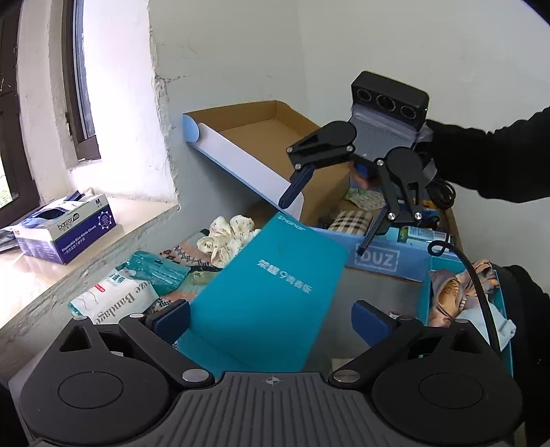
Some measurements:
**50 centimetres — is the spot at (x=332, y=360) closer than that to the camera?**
Yes

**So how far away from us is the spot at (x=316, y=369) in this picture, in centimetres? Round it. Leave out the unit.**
20

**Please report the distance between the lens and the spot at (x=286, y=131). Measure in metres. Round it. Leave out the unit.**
0.59

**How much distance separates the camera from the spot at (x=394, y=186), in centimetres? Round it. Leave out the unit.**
25

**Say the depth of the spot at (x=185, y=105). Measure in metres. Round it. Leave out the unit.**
0.39

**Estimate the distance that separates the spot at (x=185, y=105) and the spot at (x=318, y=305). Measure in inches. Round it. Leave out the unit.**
15

